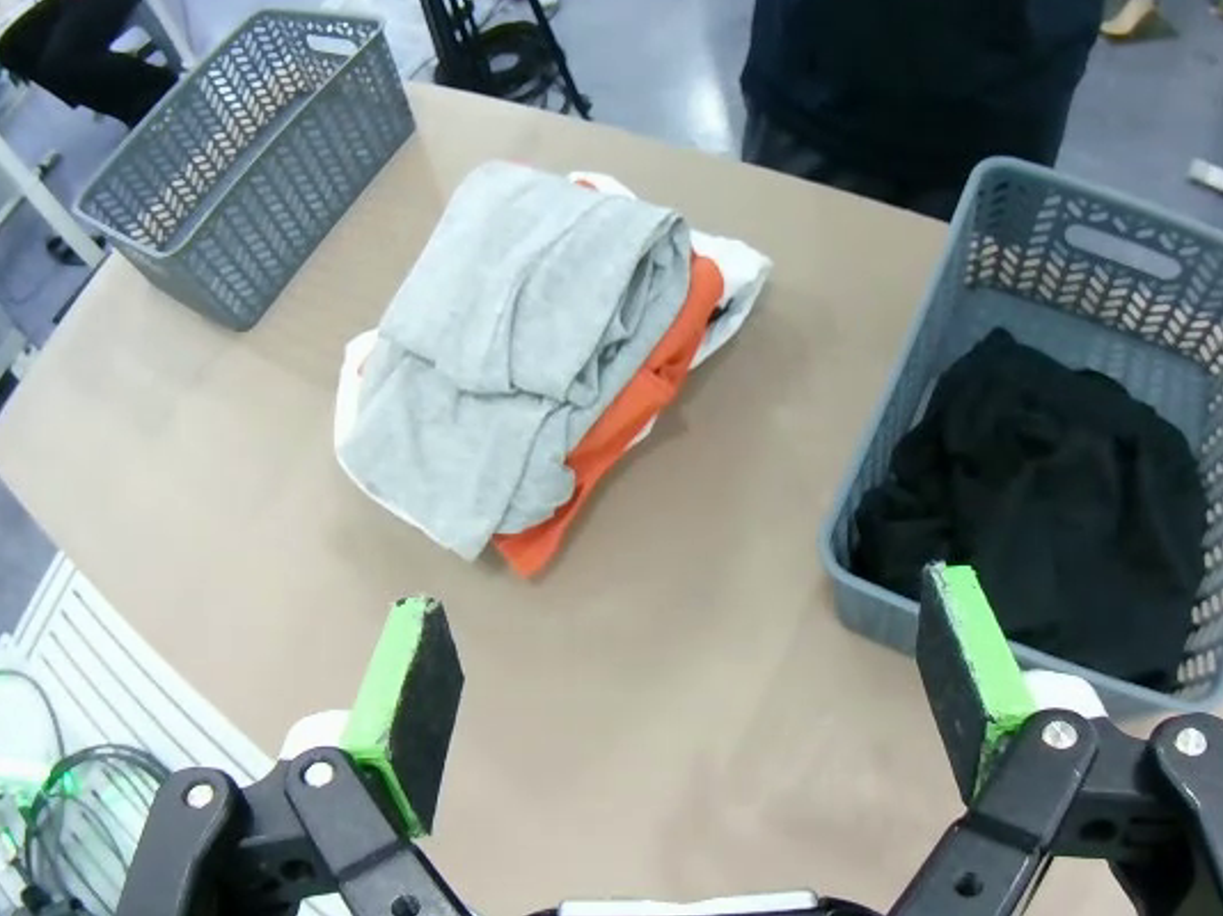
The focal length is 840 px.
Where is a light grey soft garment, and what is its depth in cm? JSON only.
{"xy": [543, 289], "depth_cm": 49.1}
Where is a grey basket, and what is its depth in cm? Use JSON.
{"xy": [269, 161], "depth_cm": 61.0}
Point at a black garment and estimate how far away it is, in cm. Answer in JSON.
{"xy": [1036, 477], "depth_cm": 46.4}
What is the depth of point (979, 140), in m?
0.761
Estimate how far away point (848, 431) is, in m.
0.567
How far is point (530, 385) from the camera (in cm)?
48.2
